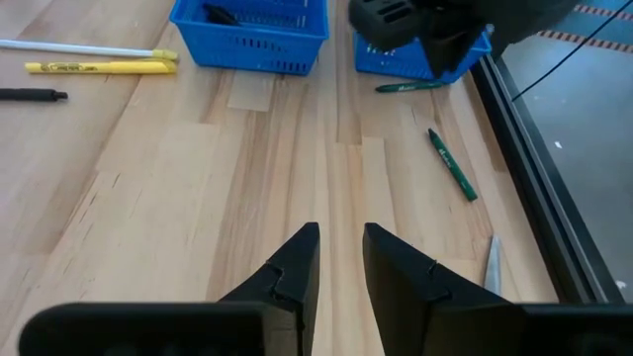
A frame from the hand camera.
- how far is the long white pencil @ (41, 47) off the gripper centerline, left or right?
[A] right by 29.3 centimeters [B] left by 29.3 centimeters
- [B]
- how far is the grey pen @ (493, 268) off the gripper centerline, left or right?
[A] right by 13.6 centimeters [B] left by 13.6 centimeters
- [A]
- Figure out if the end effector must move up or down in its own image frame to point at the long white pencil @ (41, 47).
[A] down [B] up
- [B]
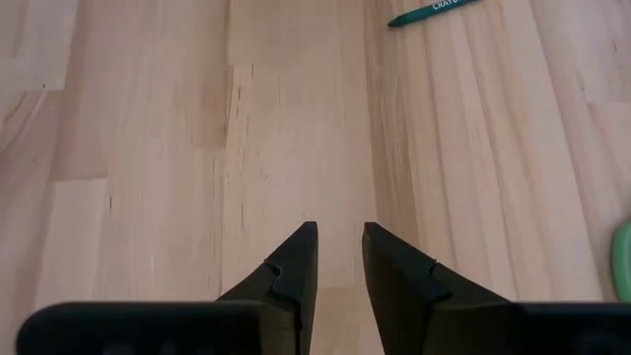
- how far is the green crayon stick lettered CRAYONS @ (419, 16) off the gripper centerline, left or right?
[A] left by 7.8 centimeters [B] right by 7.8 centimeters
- [B]
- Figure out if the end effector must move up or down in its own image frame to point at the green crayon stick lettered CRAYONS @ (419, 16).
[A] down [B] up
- [B]
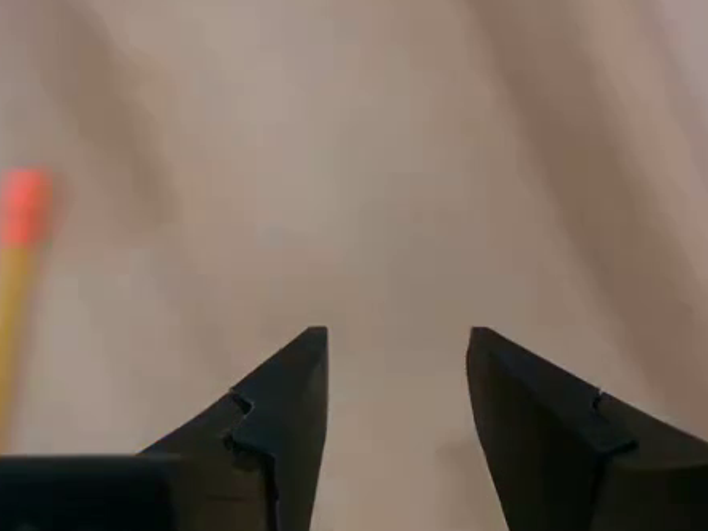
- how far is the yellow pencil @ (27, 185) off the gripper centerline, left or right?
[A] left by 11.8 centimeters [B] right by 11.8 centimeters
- [A]
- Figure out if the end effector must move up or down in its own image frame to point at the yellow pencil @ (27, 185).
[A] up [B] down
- [A]
